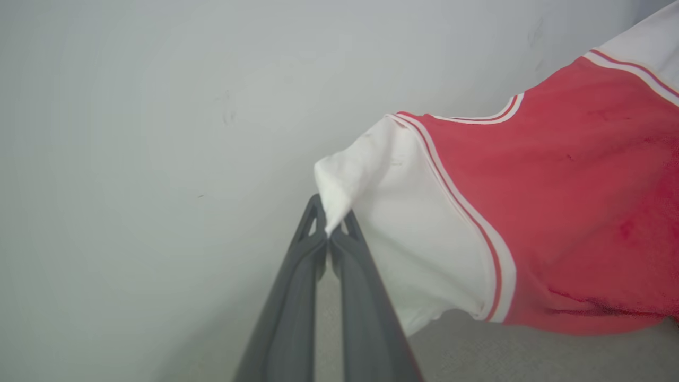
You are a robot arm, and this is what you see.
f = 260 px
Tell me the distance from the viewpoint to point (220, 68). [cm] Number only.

36.2

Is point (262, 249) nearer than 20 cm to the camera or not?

no

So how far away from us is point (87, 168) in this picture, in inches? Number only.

14.0

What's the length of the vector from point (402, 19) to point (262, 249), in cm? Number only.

49.4

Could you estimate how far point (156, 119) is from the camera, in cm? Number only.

36.2

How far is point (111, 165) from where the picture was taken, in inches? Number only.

14.4

